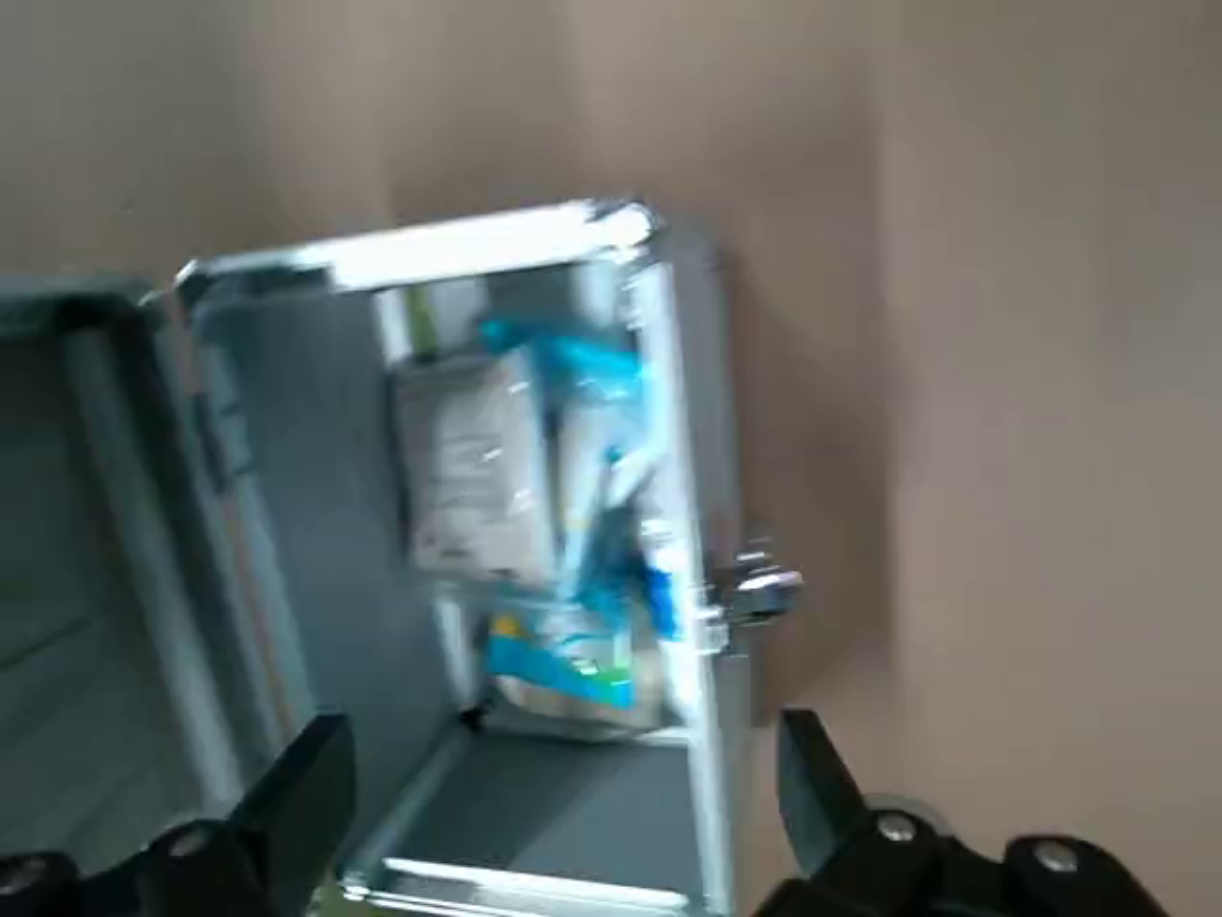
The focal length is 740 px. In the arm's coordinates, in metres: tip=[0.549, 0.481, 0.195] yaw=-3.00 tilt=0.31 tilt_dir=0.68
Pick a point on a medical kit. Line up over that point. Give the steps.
Medical kit: pixel (678, 575)
Where the gripper would land: (707, 471)
Gap right in the picture ≈ 0.009 m, ignoring height (the point only appears left of the landing spot because of the viewpoint)
Gap up in the picture ≈ 0.002 m
Picture right, in the arm's axes = (cos(yaw), sin(yaw)) = (cos(-3.00), sin(-3.00)) = (-0.990, -0.141)
Picture up, in the arm's axes = (-sin(yaw), cos(yaw)) = (0.141, -0.990)
Move = gap right × picture right + gap up × picture up = 0.009 × (-0.990, -0.141) + 0.002 × (0.141, -0.990) = (-0.009, -0.003) m
Target = tip + move = (0.549, 0.481) + (-0.009, -0.003) = (0.540, 0.478) m
Length of the move = √((-0.009)² + (-0.003)²) = 0.009 m
Lined up already (within 0.02 m)? 0.009 < 0.02, so yes
